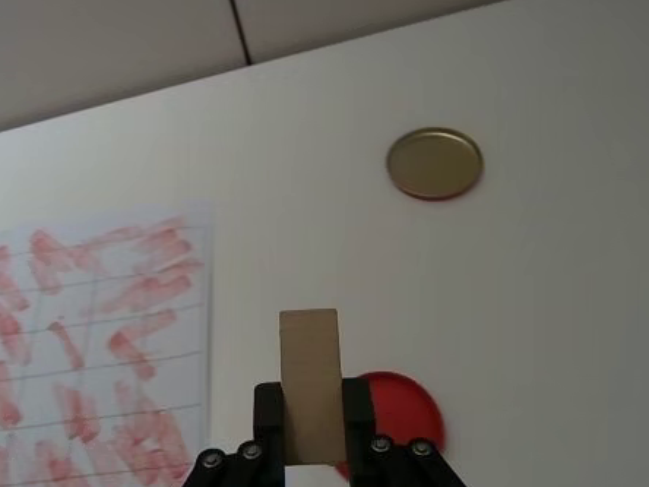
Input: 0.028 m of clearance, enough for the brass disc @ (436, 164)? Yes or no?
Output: No.
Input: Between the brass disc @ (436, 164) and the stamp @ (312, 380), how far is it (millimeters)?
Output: Roughly 271 mm.
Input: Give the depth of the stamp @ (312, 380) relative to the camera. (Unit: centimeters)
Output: Roughly 16.8 cm.
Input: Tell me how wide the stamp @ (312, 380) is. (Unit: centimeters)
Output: Roughly 1.7 cm.
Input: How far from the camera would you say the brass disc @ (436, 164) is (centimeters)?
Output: Roughly 40.3 cm.
